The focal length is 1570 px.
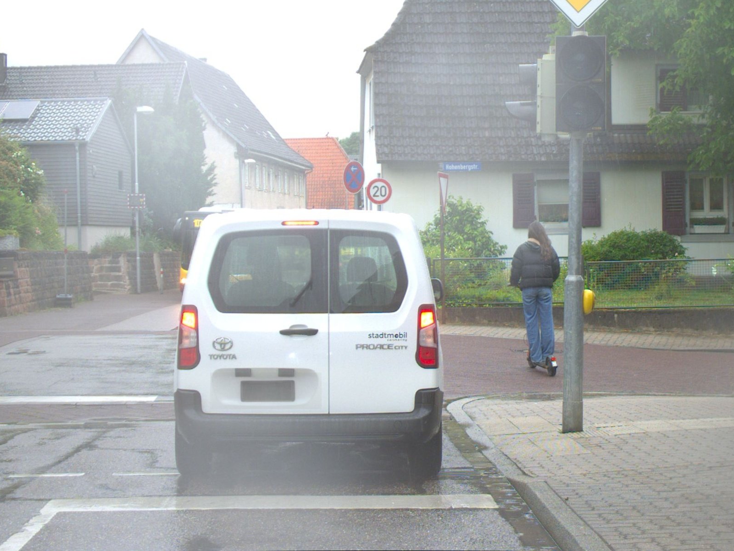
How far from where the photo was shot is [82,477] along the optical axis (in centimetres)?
1067

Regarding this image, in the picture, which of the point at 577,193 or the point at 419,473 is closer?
the point at 419,473

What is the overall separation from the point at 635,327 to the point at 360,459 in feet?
53.5

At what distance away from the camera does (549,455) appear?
38.2ft

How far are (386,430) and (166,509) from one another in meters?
1.46

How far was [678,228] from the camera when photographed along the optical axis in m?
36.6

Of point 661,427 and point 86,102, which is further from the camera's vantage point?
point 86,102

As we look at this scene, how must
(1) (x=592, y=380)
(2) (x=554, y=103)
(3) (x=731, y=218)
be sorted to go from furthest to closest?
(3) (x=731, y=218) > (1) (x=592, y=380) > (2) (x=554, y=103)

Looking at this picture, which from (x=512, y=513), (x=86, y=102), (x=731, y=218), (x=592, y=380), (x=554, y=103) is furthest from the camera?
(x=86, y=102)

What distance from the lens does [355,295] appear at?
10.0 m

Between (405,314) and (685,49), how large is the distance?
81.7ft

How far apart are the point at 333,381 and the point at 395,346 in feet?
1.49

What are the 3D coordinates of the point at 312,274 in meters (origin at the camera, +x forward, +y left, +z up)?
(10.03, 0.35, 0.01)

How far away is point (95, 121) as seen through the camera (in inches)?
2153

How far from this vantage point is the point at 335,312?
9.98 meters

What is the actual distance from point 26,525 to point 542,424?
5735 millimetres

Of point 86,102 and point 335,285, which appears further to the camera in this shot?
point 86,102

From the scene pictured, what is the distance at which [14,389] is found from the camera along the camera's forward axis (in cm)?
1718

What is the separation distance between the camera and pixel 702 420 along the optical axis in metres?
12.9

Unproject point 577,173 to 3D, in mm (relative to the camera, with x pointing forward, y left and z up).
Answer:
(36558, -4911, 2350)

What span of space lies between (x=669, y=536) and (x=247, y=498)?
3.10 m

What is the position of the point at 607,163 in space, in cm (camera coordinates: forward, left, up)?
(3613, -554, 257)

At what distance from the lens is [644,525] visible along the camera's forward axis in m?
8.10
